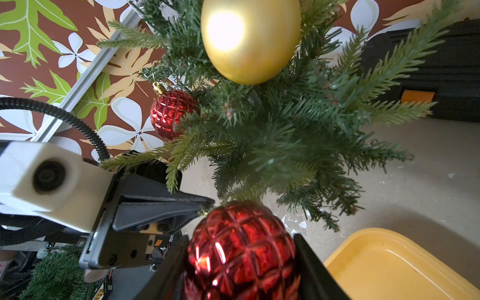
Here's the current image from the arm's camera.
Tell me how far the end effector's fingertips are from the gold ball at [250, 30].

Approximately 10.6 centimetres.

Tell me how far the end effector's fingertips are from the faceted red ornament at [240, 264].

Approximately 3.4 centimetres.

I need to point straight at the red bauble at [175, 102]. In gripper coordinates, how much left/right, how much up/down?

Left by 6.6 centimetres; up by 5.1 centimetres.

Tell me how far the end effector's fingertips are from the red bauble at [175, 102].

Approximately 13.9 centimetres.

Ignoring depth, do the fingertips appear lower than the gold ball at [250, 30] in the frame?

Yes.

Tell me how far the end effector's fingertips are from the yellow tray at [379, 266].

Approximately 28.3 centimetres.

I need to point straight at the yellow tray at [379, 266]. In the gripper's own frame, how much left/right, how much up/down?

Right by 20.8 centimetres; down by 16.9 centimetres.

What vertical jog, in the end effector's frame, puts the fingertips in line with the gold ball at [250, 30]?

Up by 10.0 centimetres.

